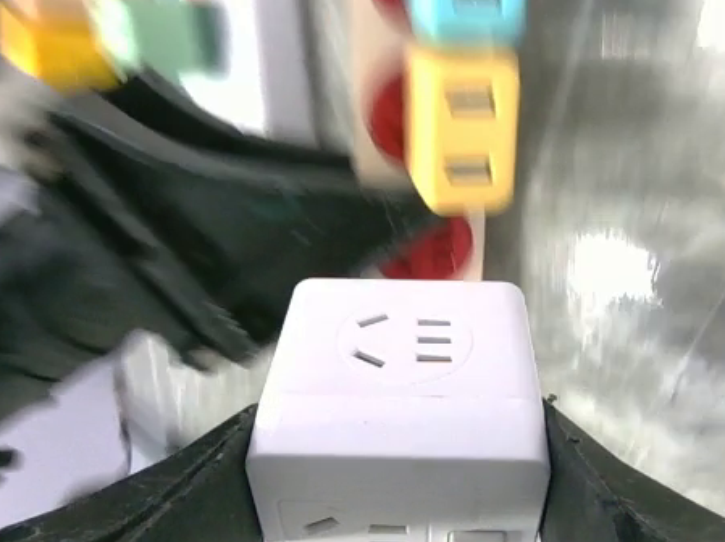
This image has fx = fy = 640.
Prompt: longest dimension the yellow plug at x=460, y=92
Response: 4.1 cm

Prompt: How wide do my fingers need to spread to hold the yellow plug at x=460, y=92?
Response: 2.9 cm

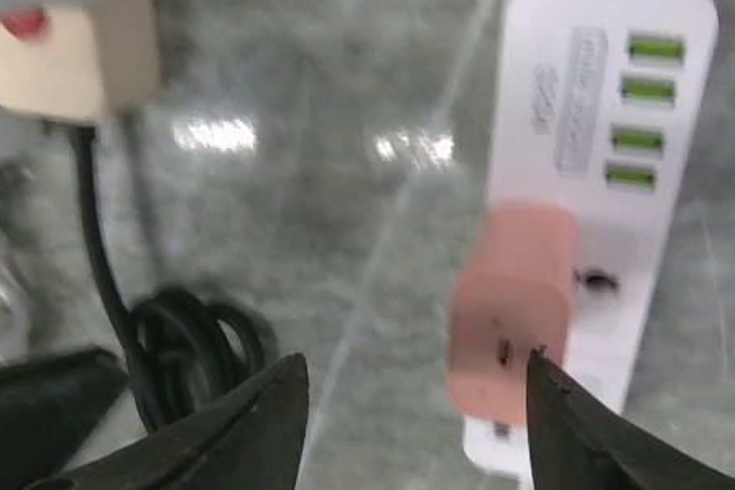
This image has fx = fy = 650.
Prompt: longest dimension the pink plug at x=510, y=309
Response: 5.6 cm

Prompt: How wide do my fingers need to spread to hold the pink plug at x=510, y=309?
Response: 2.6 cm

